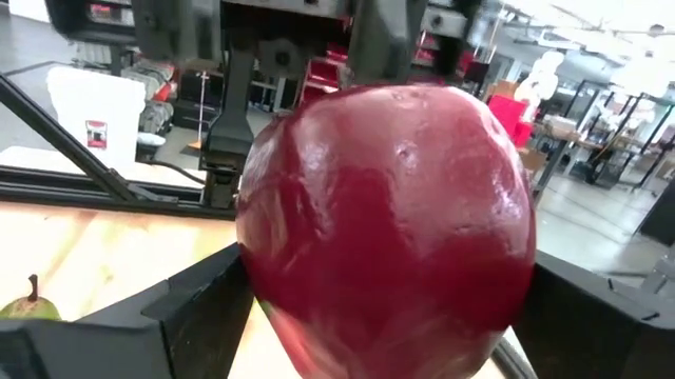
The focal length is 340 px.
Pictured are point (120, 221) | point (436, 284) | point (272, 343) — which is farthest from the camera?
point (120, 221)

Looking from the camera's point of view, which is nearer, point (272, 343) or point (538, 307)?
point (538, 307)

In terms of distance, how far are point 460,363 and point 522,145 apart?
3.237m

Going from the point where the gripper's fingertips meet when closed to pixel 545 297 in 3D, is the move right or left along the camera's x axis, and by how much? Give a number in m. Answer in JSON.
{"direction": "right", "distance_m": 0.038}

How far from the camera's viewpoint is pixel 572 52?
464.6cm

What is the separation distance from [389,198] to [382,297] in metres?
0.019

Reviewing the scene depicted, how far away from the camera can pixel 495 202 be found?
6.9 cm

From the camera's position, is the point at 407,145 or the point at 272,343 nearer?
the point at 407,145

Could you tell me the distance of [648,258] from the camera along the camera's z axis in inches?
138.27

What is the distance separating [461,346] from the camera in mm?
73

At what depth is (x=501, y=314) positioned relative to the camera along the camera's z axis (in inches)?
2.90

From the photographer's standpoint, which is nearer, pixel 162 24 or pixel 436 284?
pixel 436 284

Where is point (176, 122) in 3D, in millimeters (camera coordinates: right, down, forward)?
(-1507, -635, 3141)

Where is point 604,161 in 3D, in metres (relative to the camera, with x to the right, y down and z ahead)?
(4.228, -0.469, 5.355)

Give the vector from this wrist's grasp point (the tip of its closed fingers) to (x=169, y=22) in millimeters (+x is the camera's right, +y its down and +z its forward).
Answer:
(-72, -79, 13)

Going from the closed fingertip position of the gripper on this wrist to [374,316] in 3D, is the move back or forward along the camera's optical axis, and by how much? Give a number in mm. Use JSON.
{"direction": "back", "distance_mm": 42}

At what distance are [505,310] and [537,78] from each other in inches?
138.08

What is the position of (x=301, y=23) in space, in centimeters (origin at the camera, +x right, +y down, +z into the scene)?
(-1.7, -7.6, 15.4)

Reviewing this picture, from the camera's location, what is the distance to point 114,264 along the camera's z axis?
42.5 centimetres

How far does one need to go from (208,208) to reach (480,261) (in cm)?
55.4

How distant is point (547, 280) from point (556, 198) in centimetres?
542.3

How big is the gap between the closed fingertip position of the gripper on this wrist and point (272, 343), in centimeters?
32.9

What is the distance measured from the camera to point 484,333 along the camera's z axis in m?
0.074

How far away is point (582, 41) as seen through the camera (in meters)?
4.574

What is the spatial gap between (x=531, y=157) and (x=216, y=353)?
3756mm

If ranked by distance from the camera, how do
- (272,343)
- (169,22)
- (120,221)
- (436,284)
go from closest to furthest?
(436,284) → (169,22) → (272,343) → (120,221)

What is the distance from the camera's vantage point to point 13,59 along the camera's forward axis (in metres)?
3.234
